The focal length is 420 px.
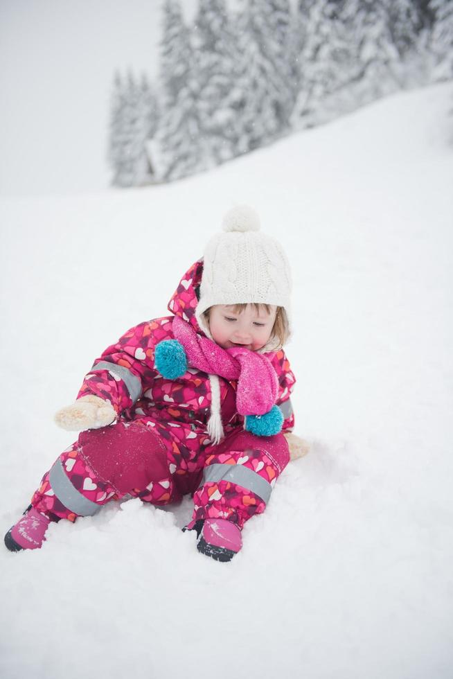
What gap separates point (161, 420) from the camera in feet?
6.94

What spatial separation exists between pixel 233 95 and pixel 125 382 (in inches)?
804

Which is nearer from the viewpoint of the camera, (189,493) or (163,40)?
(189,493)

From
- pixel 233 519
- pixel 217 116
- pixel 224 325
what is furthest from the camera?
pixel 217 116

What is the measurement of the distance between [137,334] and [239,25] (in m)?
22.1

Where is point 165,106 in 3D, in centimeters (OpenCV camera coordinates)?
(-302, -1149, 2077)

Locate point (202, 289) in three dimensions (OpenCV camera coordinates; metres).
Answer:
(-0.12, -0.25, 2.10)

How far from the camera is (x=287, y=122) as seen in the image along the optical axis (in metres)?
21.7

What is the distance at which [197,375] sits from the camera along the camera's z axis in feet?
6.95

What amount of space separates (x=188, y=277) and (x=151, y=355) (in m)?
0.45

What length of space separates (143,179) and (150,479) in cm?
2521

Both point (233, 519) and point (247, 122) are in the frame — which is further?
point (247, 122)

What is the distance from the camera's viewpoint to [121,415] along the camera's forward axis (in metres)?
2.14

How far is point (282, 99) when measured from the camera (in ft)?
66.5

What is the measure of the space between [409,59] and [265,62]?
6783 millimetres

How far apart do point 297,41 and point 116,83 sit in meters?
10.3

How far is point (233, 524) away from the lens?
168 cm

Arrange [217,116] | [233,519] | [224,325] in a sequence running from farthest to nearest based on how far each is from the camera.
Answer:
1. [217,116]
2. [224,325]
3. [233,519]

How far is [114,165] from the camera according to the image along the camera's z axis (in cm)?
2605

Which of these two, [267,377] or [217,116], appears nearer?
[267,377]

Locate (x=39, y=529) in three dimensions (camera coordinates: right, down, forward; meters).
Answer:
(-0.75, 0.76, 1.69)

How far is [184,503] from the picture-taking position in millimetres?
2092

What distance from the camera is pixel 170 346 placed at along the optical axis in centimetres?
200
